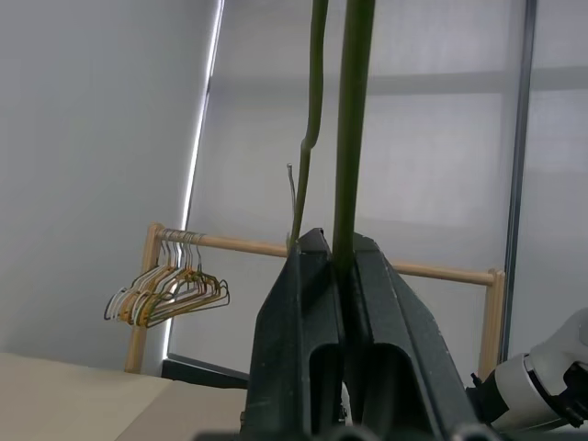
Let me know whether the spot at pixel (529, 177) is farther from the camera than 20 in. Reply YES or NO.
YES
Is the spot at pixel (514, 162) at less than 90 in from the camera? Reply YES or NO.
YES
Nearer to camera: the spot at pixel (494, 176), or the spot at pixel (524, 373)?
The spot at pixel (524, 373)
